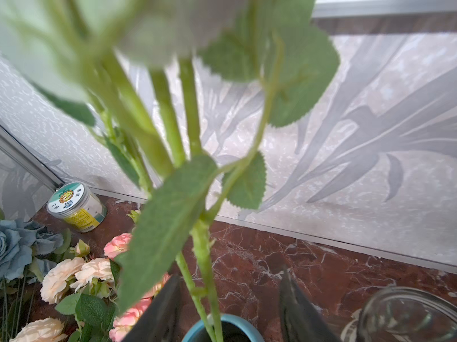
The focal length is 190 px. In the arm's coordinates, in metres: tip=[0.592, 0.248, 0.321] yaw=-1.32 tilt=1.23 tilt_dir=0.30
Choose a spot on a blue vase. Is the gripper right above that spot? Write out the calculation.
Blue vase: at (198, 330)
Where the gripper would land: (242, 318)
Offset right in the picture ~ -0.036 m
Offset up in the picture ~ -0.008 m
Picture right, in the arm's axes = (cos(yaw), sin(yaw)) = (cos(-1.32), sin(-1.32)) = (0.248, -0.969)
Picture up, in the arm's axes = (-sin(yaw), cos(yaw)) = (0.969, 0.248)
Move = offset right * picture right + offset up * picture up = -0.036 * (0.248, -0.969) + (-0.008) * (0.969, 0.248) = (-0.017, 0.033) m
Goal = tip + move = (0.592, 0.248) + (-0.017, 0.033) = (0.575, 0.281) m
Distance to move = sqrt((-0.017)**2 + 0.033**2) = 0.037 m
Lined up (within 0.02 m)? 0.037 >= 0.02, so no
